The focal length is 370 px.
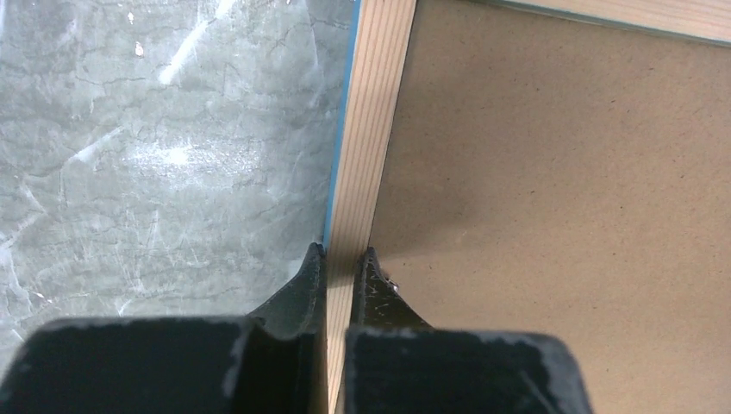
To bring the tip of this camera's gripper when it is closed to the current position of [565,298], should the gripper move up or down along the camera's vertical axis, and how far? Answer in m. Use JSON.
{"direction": "down", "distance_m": 0.026}

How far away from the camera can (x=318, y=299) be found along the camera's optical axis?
9.2 cm

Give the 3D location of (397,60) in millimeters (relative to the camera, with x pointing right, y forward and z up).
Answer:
(10, 112, 45)

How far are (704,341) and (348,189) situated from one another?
0.227 m

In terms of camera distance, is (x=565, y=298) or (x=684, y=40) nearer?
(x=684, y=40)

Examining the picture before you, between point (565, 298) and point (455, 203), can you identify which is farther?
point (565, 298)

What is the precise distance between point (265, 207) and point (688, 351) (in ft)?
0.811

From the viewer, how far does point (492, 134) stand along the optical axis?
135 mm

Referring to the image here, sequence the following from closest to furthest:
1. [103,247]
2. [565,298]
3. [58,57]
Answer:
[58,57], [103,247], [565,298]

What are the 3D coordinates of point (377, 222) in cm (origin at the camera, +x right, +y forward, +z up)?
(0.5, 14.9, -0.5)

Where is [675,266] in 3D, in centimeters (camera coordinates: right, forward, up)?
(14.9, 17.6, -2.8)

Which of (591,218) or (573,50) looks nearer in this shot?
(573,50)

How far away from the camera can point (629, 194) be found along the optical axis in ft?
0.502

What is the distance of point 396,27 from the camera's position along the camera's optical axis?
0.354ft

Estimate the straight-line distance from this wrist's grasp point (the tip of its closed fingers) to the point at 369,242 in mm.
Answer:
10

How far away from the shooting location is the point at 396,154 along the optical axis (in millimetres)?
135

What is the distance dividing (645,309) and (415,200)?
14.3cm

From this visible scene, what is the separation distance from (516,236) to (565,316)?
0.205ft

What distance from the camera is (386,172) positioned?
138 millimetres

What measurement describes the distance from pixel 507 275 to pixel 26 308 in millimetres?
215

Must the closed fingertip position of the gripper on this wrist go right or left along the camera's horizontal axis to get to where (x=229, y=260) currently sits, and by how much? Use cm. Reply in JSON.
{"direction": "left", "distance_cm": 5.2}

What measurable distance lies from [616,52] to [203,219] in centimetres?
16.2

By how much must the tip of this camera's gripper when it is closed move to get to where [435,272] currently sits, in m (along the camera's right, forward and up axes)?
(0.038, 0.015, -0.011)

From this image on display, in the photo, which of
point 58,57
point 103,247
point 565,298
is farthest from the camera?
point 565,298

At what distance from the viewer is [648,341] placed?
0.663 ft

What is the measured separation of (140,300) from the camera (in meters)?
0.166

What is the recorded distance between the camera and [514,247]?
16.1 cm
